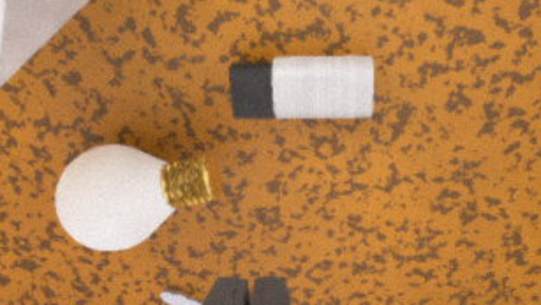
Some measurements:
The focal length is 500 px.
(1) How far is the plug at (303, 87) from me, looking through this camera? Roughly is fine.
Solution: 17 cm
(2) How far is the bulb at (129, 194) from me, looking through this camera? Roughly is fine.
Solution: 17 cm
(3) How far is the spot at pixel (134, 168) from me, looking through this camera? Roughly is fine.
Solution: 18 cm
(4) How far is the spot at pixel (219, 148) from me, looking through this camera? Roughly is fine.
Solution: 20 cm
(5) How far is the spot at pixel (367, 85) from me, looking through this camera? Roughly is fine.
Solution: 16 cm
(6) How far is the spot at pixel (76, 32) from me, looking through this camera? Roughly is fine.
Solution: 18 cm
